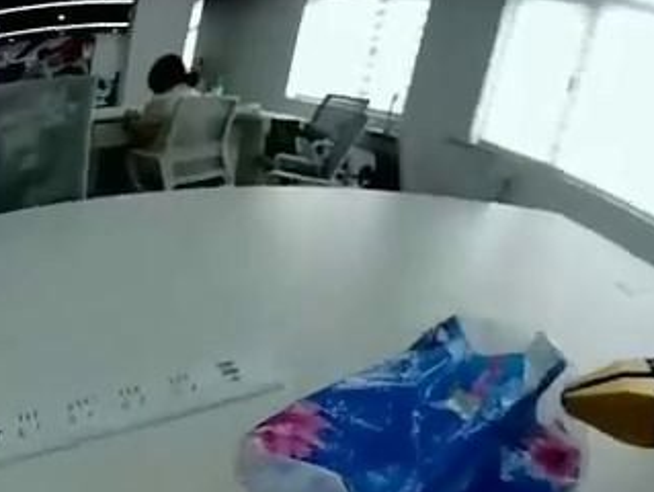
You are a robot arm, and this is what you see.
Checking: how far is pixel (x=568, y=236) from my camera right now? roughly 84 cm
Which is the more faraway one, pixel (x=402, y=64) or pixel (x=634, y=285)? pixel (x=402, y=64)
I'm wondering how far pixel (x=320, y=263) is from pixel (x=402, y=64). roughly 270 cm
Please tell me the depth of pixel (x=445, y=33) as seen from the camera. roughly 246 cm
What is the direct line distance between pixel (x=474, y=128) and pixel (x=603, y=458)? roughly 238 cm
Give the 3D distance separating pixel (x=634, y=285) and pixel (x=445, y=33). roughly 231 cm
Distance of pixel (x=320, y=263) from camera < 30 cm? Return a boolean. false
